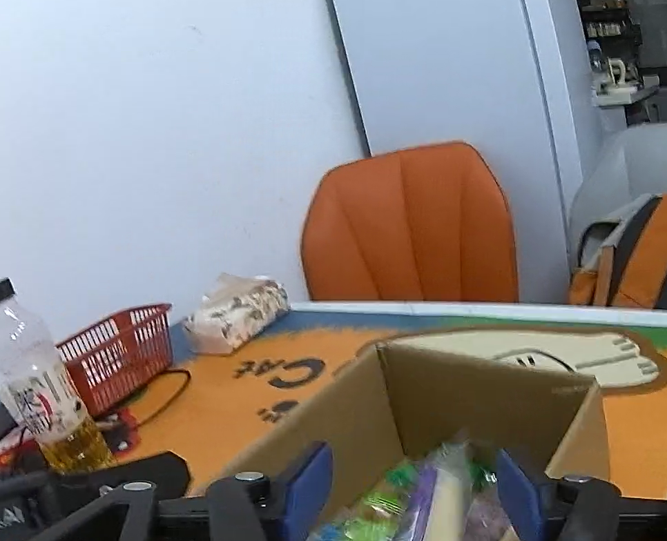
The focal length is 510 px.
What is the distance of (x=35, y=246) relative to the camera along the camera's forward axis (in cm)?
74.2

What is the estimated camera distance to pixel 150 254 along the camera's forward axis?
913 millimetres

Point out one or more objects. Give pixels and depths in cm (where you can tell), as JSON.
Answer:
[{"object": "cardboard box", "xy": [487, 399], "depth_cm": 29.3}, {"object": "purple packet", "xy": [422, 524]}]

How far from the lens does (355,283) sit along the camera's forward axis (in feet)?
3.849

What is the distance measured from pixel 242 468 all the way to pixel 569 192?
3.306 ft

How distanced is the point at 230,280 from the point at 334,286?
0.475 meters

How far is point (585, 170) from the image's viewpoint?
1044 millimetres

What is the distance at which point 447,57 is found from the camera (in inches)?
43.33

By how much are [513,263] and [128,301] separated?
765mm

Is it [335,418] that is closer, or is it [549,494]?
[549,494]

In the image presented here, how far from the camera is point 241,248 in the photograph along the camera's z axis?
106.8 cm

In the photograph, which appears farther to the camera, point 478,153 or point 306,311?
point 478,153

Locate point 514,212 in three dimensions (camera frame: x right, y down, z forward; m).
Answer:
(0.412, -0.141, 1.134)

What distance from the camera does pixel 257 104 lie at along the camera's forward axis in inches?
43.08

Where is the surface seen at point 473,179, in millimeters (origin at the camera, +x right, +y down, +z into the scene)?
(296, -201, 1078)

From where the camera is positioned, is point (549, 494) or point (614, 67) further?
point (614, 67)

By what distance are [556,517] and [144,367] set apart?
668 mm

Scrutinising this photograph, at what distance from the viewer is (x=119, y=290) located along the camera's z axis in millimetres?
862
